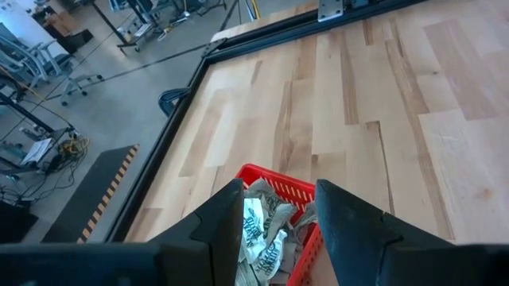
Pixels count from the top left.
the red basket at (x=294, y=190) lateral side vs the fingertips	right
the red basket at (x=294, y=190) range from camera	10.4 inches
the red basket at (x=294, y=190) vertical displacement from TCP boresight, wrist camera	3.1 inches down
